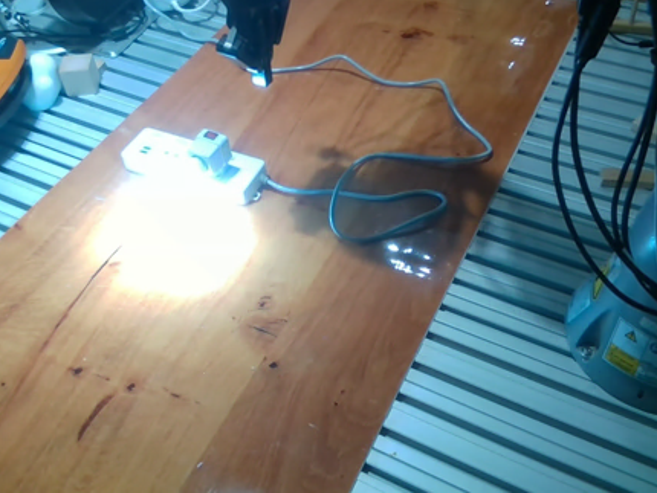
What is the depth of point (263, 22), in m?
0.790
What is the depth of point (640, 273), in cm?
68.5
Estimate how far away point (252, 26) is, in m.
0.788
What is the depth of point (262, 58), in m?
0.830
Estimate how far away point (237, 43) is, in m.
0.785
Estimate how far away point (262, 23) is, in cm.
78.8
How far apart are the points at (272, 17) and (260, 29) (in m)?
0.026
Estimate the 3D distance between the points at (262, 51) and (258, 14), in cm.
4.3
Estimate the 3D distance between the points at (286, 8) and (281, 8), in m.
0.007
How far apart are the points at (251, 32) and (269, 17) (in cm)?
3.3
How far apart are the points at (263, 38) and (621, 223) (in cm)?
44.3
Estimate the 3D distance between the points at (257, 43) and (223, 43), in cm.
4.7
